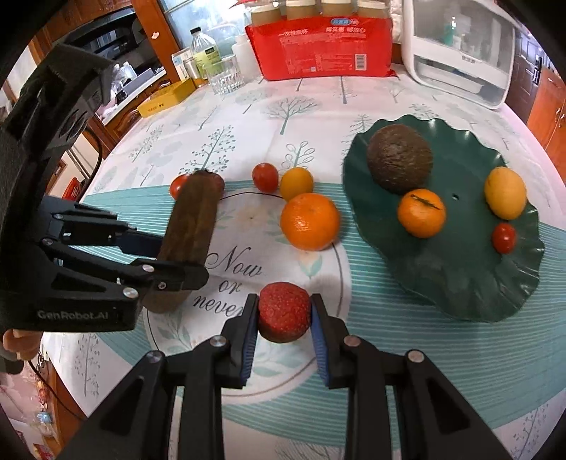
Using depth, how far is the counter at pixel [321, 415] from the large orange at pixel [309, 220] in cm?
14.3
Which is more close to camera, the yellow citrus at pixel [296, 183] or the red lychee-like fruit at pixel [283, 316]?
red lychee-like fruit
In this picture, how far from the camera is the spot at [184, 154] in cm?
29.7
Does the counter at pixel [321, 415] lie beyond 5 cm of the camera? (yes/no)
yes
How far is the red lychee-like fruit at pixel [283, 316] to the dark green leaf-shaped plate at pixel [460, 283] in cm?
14.0
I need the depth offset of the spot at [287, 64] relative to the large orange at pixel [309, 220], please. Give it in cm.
18.1
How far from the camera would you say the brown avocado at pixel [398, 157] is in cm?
13.9
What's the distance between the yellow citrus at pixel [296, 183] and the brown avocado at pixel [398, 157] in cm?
8.9
